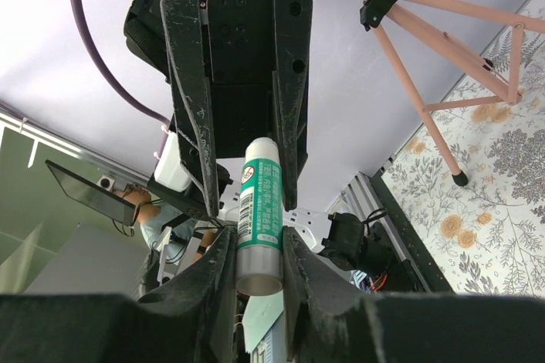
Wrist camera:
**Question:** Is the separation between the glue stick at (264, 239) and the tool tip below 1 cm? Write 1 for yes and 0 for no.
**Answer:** 0

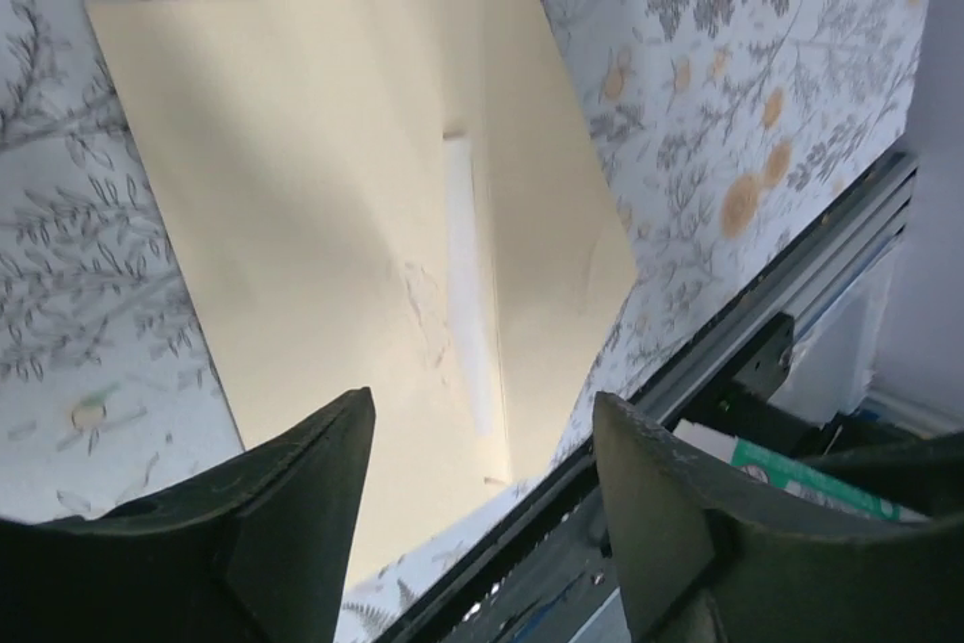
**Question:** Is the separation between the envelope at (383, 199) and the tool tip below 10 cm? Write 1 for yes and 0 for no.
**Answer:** 1

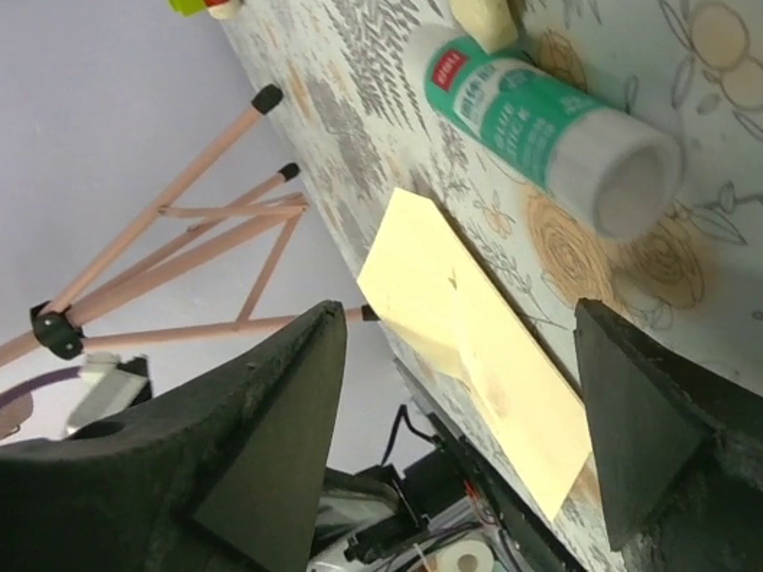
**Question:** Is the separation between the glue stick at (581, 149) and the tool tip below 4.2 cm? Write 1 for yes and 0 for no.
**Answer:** 0

